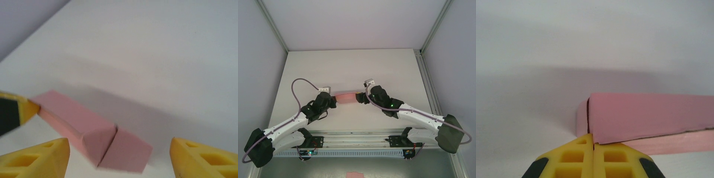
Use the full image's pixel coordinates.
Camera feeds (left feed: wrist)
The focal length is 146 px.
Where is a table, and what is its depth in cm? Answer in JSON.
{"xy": [167, 55], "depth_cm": 34.8}
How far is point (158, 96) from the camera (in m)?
0.29
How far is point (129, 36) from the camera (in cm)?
42.5
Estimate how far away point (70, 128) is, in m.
0.16
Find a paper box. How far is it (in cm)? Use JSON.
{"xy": [74, 120], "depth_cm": 16.7}
